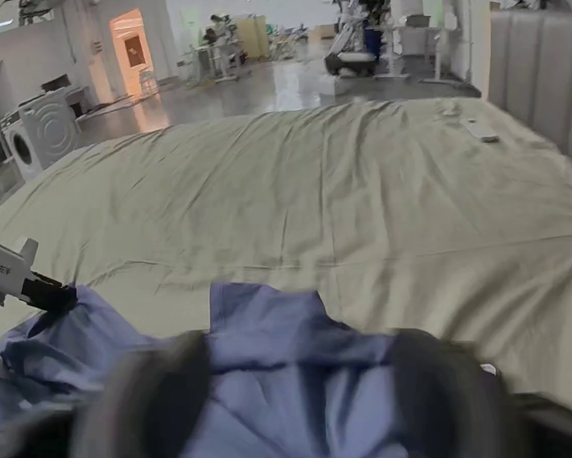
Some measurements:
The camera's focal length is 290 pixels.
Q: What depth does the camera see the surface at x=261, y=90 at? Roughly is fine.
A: I'd estimate 387 centimetres.
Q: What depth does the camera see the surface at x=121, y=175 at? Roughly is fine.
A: I'd estimate 77 centimetres.
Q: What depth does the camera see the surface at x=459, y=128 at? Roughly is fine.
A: I'd estimate 65 centimetres.
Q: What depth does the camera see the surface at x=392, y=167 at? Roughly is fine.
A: I'd estimate 55 centimetres.
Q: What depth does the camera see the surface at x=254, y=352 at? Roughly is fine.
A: I'd estimate 26 centimetres.
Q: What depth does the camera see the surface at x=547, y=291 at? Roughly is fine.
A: I'd estimate 26 centimetres.
